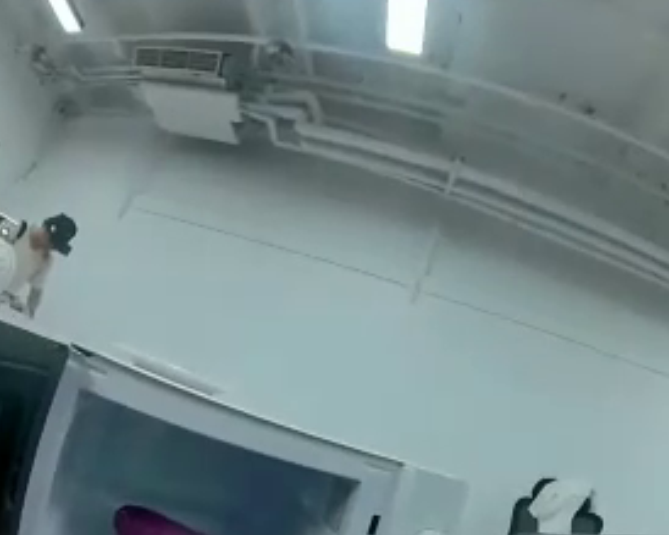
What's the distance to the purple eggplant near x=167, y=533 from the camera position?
Approx. 32.8 centimetres

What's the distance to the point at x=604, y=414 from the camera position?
Approx. 193.3 centimetres

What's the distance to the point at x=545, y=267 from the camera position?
Approx. 251.9 centimetres

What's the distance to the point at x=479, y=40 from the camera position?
Approx. 240.1 centimetres

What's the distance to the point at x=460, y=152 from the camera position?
Approx. 270.0 centimetres

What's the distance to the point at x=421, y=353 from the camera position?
Approx. 233.3 centimetres

